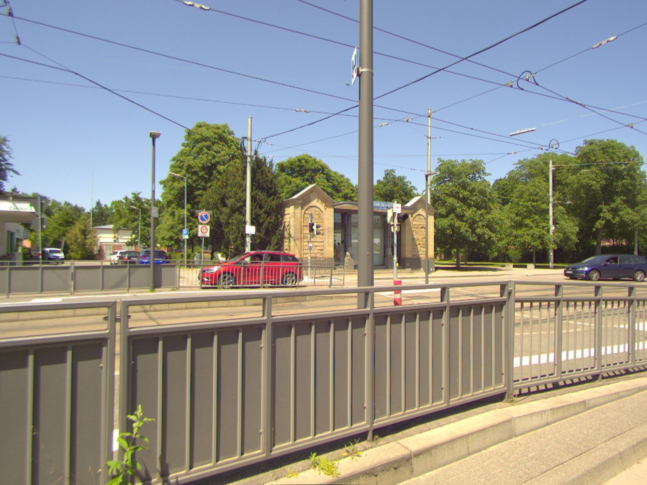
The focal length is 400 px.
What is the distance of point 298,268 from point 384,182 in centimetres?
2659

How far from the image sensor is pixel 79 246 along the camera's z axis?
62.3m

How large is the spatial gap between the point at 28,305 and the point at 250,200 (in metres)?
15.8

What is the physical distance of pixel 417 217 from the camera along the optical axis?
2960cm

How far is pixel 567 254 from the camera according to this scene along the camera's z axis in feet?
178

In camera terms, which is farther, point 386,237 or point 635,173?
point 635,173

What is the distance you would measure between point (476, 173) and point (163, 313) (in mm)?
31541

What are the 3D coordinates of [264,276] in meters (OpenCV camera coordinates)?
(-2.34, 1.29, 15.61)

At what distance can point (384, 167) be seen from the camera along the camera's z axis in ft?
136

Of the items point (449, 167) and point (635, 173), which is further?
point (635, 173)

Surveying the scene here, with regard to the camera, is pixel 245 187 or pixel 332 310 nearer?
pixel 332 310

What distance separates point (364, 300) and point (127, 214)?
190 ft

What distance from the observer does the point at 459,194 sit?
109 ft

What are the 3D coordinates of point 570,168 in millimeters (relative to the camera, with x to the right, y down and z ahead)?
(29032, -8378, 47211)

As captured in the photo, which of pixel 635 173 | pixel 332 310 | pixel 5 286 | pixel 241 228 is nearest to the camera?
pixel 332 310

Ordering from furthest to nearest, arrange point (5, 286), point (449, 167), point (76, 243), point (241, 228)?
point (76, 243), point (449, 167), point (241, 228), point (5, 286)

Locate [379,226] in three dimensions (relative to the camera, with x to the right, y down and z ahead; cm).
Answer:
(397, -110, 2847)

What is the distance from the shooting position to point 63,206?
64246 mm

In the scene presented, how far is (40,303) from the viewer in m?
8.46

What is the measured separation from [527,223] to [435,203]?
12.6m

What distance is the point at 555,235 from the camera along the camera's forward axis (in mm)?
39418

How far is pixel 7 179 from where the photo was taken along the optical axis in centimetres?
2649

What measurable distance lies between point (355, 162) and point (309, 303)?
27.8 ft
